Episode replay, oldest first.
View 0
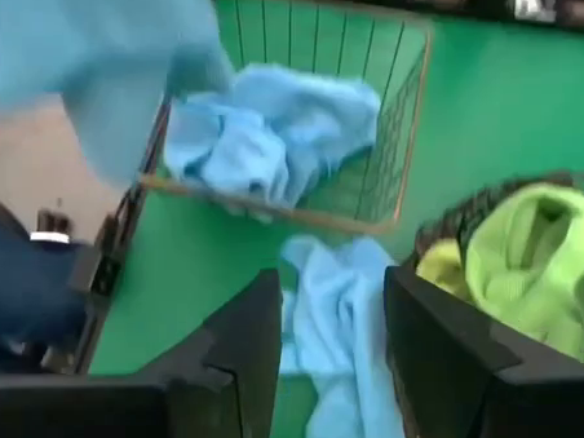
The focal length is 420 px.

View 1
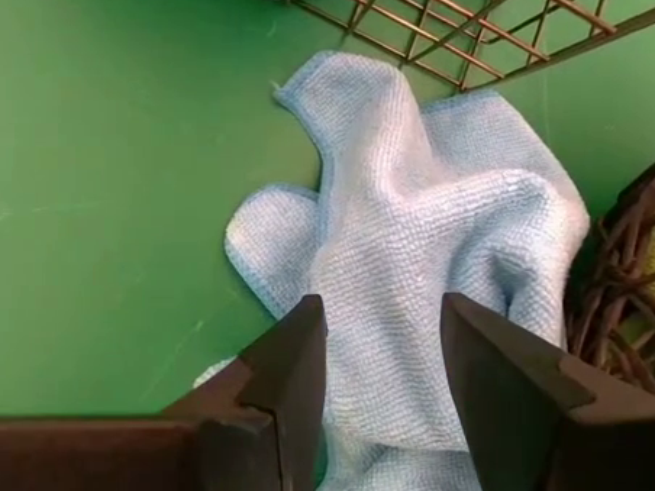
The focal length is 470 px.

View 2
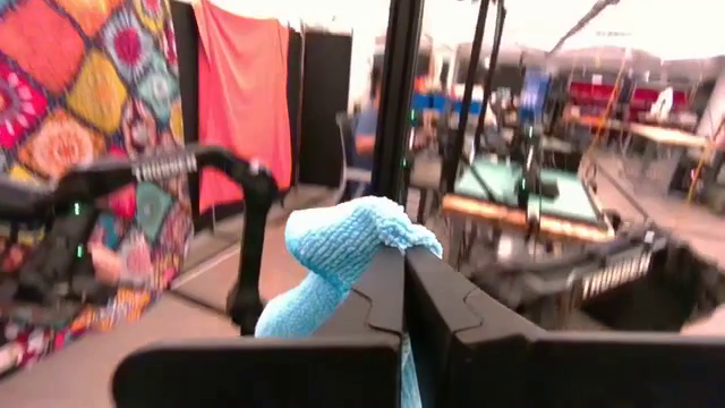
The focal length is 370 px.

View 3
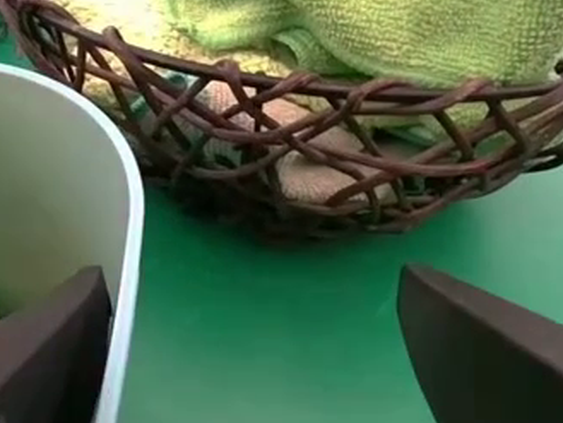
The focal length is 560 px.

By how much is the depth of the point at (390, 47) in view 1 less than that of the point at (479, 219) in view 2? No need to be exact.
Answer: 170 cm
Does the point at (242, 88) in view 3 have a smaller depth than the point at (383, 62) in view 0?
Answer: Yes
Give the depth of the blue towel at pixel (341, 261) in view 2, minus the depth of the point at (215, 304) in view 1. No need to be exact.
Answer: -8 cm
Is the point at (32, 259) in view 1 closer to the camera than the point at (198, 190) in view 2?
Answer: Yes
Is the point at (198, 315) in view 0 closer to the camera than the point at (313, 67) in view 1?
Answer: No
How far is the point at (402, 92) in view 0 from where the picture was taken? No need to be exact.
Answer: 53 cm
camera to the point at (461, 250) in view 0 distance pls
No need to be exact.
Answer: 36 cm
